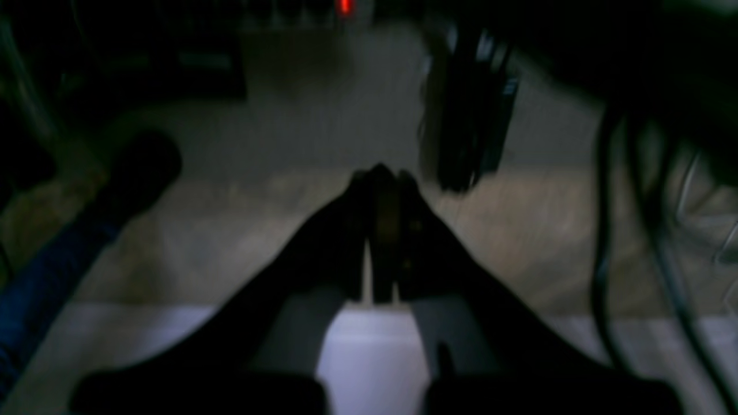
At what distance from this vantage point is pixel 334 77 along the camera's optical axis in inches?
24.53

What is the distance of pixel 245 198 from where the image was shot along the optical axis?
0.808 meters

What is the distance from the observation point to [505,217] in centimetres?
78.6

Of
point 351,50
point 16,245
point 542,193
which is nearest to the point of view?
point 351,50

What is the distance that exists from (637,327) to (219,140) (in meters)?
1.349

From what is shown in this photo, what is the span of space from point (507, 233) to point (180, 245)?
91.5cm

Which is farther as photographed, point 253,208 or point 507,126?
point 253,208

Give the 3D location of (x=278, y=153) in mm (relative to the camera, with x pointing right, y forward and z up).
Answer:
(-226, 729, 134)

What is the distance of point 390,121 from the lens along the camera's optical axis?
67.4 centimetres

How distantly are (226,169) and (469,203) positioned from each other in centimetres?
59.9

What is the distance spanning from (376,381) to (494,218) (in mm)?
537

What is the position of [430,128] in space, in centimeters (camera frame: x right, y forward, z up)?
(12.0, 67.9, 17.9)

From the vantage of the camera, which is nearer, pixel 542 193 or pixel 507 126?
pixel 507 126

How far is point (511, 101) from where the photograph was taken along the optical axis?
590mm

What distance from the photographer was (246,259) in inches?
37.05

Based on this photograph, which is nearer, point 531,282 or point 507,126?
point 507,126

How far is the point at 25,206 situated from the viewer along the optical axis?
0.835 metres

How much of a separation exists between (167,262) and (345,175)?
64.0cm

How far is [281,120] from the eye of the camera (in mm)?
680

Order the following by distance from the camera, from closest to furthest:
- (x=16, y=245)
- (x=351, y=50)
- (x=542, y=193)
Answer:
1. (x=351, y=50)
2. (x=542, y=193)
3. (x=16, y=245)

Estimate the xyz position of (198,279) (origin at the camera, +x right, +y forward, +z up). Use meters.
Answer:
(-0.564, 0.997, -0.220)

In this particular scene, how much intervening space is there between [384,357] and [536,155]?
2.151 ft

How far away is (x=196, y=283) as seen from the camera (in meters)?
1.009
